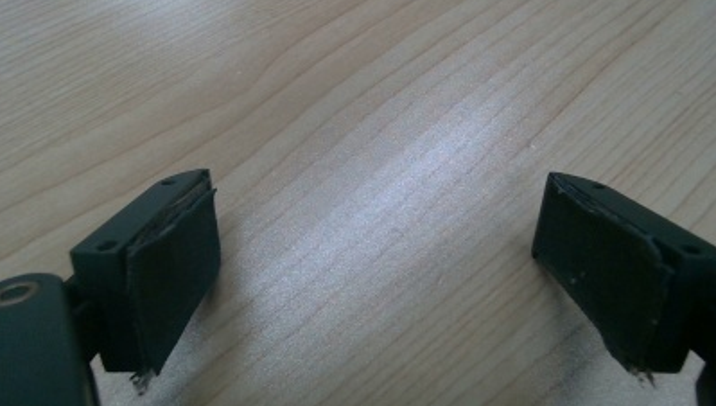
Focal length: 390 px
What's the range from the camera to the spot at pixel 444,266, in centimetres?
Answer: 10.3 cm.
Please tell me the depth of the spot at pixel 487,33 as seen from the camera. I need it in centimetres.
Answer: 13.6 cm.
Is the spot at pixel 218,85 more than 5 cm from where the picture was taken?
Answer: Yes.
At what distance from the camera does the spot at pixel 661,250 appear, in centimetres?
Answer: 6.5 cm.
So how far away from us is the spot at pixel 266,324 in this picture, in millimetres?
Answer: 95 mm.
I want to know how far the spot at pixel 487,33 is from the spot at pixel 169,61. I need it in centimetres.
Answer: 10.8 cm.
